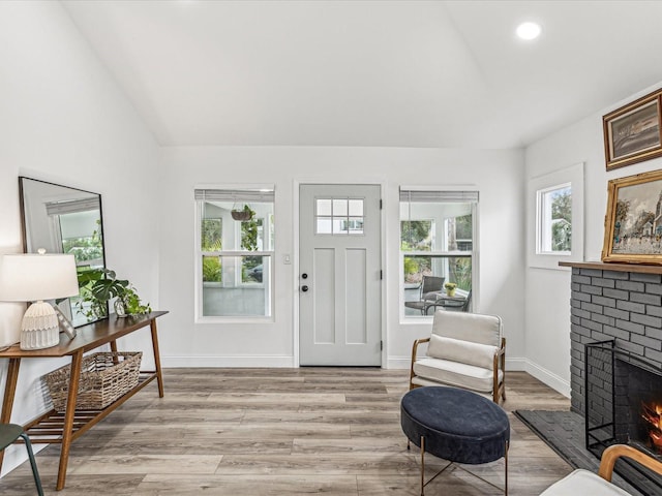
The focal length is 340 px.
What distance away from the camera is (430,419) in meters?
1.81

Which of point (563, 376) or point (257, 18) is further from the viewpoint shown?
point (563, 376)

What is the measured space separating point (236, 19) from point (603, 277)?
318 cm

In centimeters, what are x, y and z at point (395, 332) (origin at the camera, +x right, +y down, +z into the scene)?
(70, 91, 371)

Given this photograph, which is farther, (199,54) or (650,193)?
(199,54)

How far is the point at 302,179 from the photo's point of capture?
3.70 metres

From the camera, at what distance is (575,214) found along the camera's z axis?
2.93 metres

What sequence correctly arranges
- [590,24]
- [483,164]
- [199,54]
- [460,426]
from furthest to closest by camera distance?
[483,164] > [199,54] > [590,24] > [460,426]

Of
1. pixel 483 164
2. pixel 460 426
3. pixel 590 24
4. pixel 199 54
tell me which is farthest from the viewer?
pixel 483 164

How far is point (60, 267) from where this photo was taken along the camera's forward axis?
1.95 meters

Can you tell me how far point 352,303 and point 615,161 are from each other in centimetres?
254

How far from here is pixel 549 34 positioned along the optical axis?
2262mm

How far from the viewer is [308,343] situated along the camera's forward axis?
3713 millimetres

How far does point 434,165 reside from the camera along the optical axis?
3.71 metres

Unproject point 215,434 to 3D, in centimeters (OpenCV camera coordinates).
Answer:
(-80, 130, 239)

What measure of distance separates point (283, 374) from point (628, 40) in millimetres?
3751

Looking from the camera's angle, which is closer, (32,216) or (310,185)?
(32,216)

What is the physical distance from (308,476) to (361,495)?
0.32 meters

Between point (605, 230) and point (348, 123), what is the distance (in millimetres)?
2321

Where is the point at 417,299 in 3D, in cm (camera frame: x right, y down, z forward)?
(96, 57, 379)

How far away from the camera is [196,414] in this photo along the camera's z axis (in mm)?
2660

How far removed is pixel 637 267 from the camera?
6.59 ft

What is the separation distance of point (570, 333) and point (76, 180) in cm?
403
